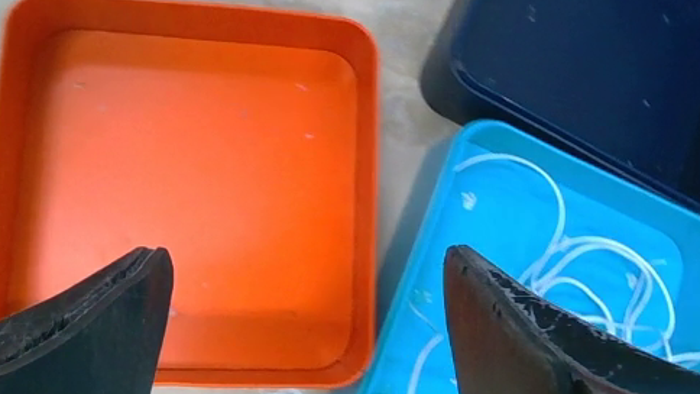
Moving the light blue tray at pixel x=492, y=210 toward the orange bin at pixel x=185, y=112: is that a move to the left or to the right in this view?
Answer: left
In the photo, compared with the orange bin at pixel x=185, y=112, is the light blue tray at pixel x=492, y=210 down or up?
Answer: down
